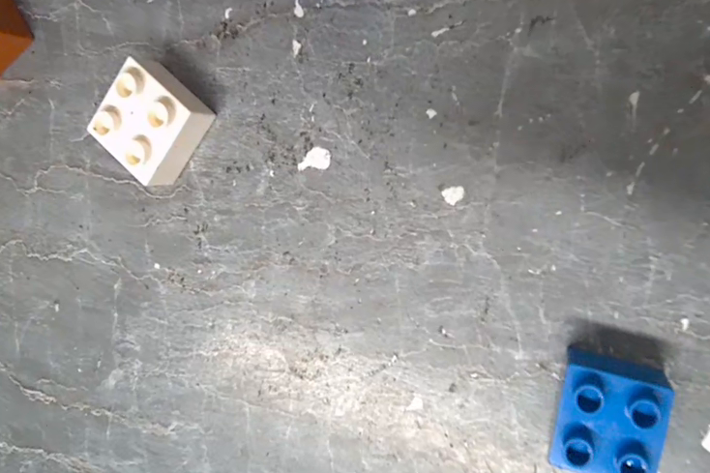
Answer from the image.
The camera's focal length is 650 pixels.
[request] Dragging the white square brick seen at (152, 119) to the left in the image: away from the centre or toward the centre?
[reply] away from the centre
[request] Seen from the camera, is the motion right or left when the hand shifts sideways from where the white square brick seen at (152, 119) is to where the square blue brick seen at (616, 397) is?
[reply] right
[request] If a waterline drawn on the image rose steadily from its bottom edge, which of the square blue brick seen at (616, 397) or the white square brick seen at (152, 119) would it reach first?
[reply] the square blue brick
[request] Is the square blue brick seen at (616, 397) lost if only the left half of the frame is kept?
[reply] yes
